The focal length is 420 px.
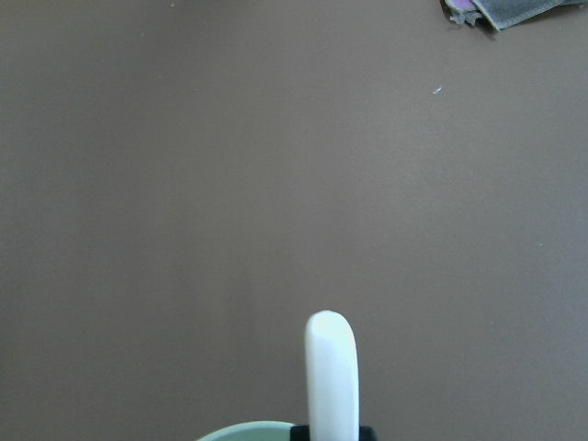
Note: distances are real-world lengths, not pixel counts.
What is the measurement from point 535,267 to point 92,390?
0.29 m

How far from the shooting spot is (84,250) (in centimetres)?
30.4

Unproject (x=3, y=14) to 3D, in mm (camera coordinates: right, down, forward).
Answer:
(-296, -208, 427)

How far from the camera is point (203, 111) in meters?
0.35

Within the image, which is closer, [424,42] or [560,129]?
[560,129]

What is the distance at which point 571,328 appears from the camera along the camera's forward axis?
25.8 cm

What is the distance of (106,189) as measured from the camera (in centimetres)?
32.5

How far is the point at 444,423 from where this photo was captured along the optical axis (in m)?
0.24

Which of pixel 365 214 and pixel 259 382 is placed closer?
pixel 259 382

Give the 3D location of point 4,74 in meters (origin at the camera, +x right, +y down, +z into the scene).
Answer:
(-0.268, -0.133, 0.389)

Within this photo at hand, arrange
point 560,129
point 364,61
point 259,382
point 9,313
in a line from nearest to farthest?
1. point 259,382
2. point 9,313
3. point 560,129
4. point 364,61

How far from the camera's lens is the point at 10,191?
13.03 inches

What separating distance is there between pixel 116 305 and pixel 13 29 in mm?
319

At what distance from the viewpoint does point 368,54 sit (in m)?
0.37

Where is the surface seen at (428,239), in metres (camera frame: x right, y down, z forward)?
(0.091, 0.014, 0.290)

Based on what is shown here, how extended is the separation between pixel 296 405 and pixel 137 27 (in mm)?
364

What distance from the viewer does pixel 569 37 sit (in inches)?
14.25

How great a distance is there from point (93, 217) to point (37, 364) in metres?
0.10

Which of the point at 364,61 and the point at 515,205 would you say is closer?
the point at 515,205

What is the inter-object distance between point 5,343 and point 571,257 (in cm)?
37.6

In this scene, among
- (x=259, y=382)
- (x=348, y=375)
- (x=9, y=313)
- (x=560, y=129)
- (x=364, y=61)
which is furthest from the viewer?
(x=364, y=61)

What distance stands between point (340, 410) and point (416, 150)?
0.784 feet

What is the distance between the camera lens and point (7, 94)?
377 millimetres
